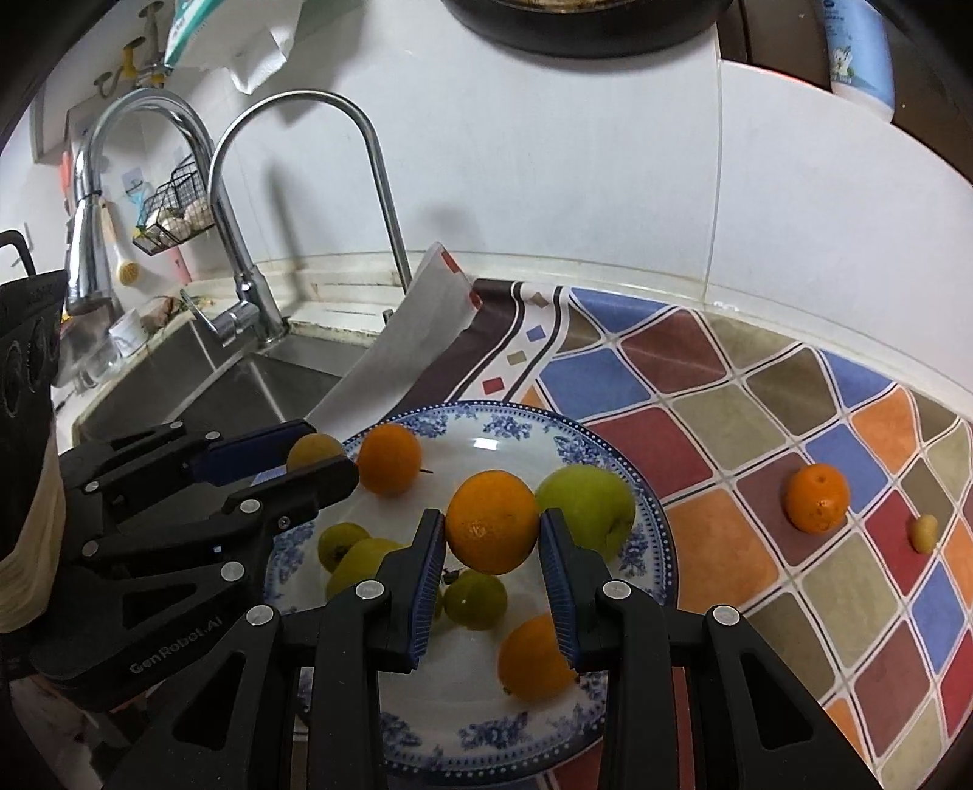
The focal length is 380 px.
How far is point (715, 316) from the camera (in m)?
0.244
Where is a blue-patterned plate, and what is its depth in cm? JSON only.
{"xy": [450, 725], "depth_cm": 11.6}
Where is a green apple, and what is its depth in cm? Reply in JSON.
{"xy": [596, 503], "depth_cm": 14.6}
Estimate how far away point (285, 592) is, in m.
0.162
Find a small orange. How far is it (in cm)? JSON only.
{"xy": [390, 456], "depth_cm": 19.6}
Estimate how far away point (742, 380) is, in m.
0.249
